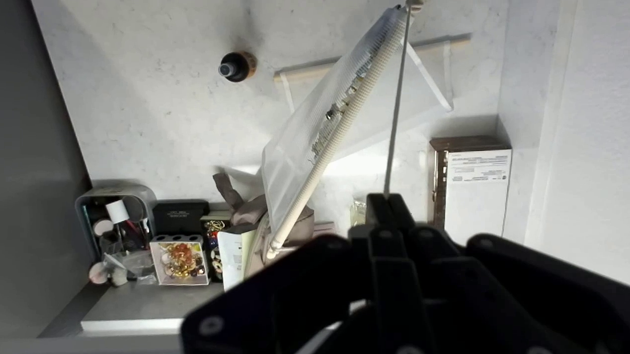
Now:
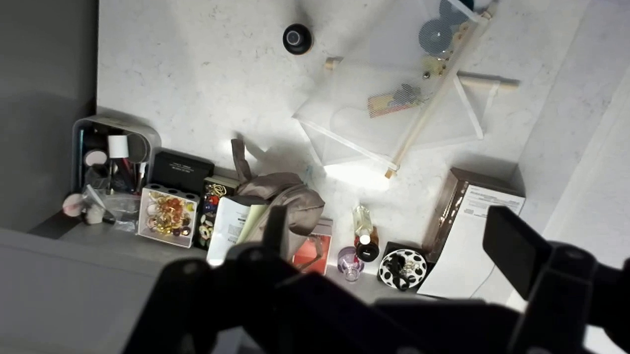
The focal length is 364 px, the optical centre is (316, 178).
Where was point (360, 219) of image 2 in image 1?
[355, 215]
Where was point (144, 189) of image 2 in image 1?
[151, 243]
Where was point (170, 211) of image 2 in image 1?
[181, 256]
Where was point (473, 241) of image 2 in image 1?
[472, 206]
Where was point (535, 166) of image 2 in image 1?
[512, 113]
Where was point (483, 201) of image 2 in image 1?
[469, 165]
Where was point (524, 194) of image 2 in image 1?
[510, 145]
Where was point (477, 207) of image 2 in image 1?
[464, 172]
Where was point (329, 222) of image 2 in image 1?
[329, 225]
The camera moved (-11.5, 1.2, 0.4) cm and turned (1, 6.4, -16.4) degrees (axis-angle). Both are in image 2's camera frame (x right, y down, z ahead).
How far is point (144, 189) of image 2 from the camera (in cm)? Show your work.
Match in image 1: (151, 243)
Lens distortion: small
Corrected for the turn = (151, 243) rotated by (-1, -6.4, 16.4) degrees = (86, 195)
Disparity in x = 86 - 144 = -58 px
Pixels from centre = 86 - 316 = -230 px
Depth = (focal length × move right - pixels from centre × move ahead) / disparity = (364 × (-11.5) - (-230) × 0.4) / (-58) = (-4186 - (-92)) / (-58) = -4094 / (-58) = 70.6 cm
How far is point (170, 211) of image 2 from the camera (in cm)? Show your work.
Match in image 1: (181, 256)
Lens distortion: small
Corrected for the turn = (181, 256) rotated by (-1, -6.4, 16.4) degrees = (114, 217)
Disparity in x = 114 - 170 = -56 px
Pixels from centre = 114 - 316 = -202 px
Depth = (focal length × move right - pixels from centre × move ahead) / disparity = (364 × (-11.5) - (-202) × 0.4) / (-56) = (-4186 - (-80.8)) / (-56) = -4105.2 / (-56) = 73.3 cm
